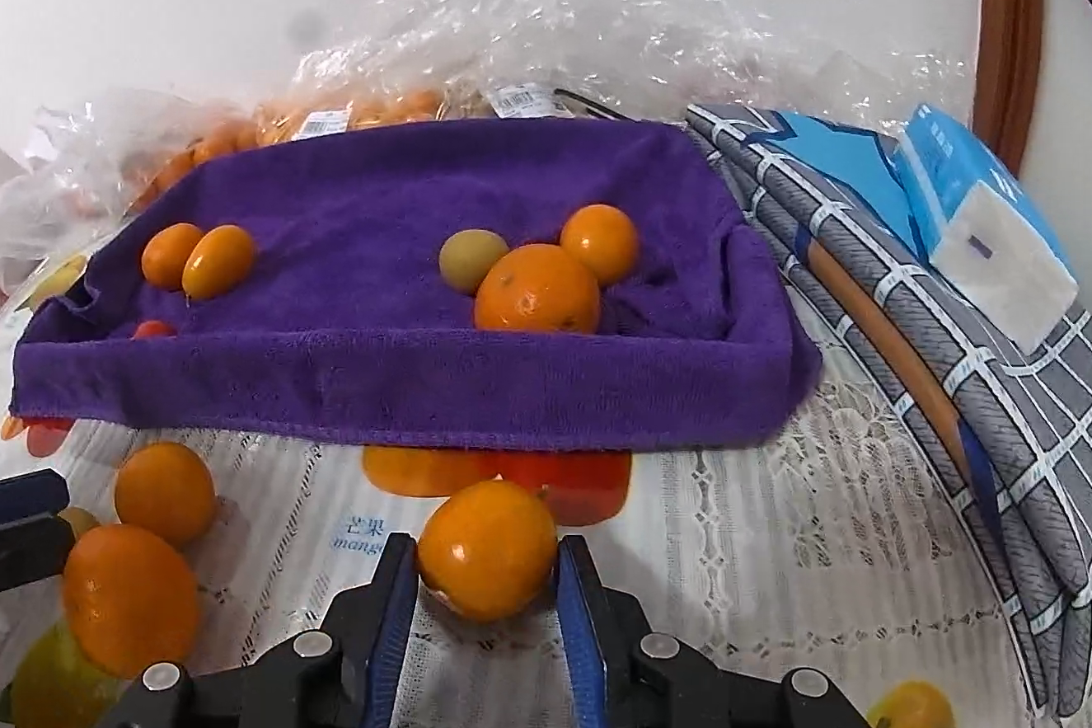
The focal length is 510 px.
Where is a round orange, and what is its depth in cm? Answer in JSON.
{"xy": [538, 288], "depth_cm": 14.8}
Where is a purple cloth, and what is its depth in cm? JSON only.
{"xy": [345, 340], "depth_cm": 13.8}
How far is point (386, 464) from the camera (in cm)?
15.6
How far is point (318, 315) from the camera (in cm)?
20.2
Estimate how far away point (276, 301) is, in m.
0.213
